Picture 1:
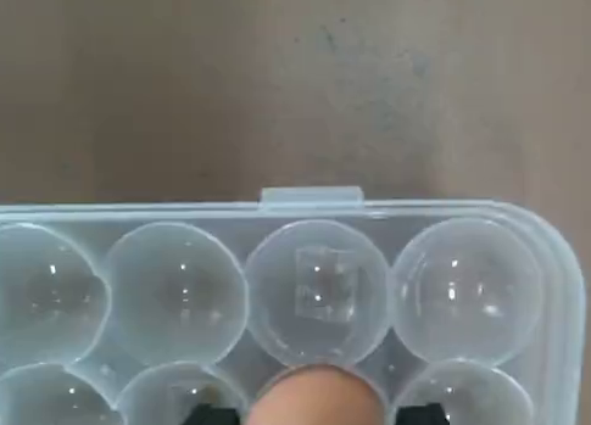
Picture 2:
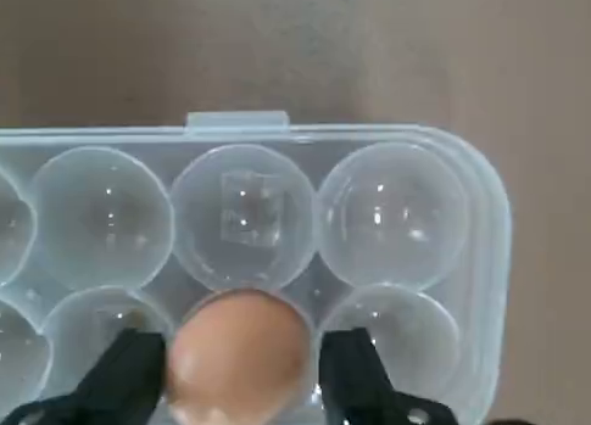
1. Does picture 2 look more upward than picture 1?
no
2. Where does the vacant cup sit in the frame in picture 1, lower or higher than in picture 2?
lower
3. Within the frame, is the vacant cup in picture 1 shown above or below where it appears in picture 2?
below
